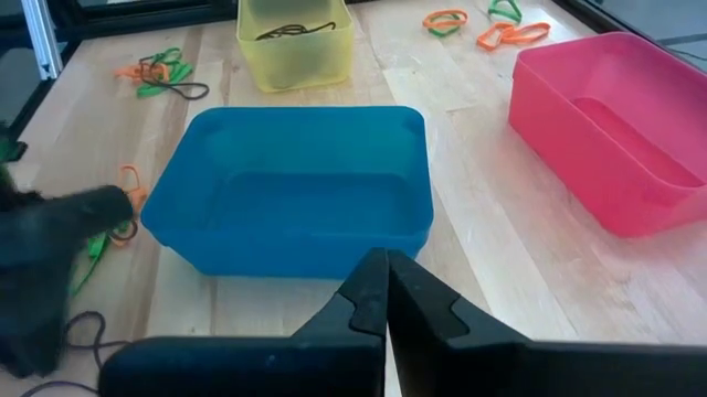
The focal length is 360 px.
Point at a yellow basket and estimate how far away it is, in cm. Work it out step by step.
Pixel: (298, 61)
Endpoints: (240, 45), (351, 45)
Apparent size = 351 − 240 = 111 px
Real size ≈ 11.9 cm
Distance = focal length × real size / apparent size = 360 × 11.9 / 111 = 38.6 cm
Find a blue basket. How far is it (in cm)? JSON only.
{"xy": [293, 186], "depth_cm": 32.8}
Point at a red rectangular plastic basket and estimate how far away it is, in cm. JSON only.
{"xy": [608, 116], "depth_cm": 36.9}
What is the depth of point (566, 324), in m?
0.237
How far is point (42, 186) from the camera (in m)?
0.343
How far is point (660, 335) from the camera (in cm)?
22.9
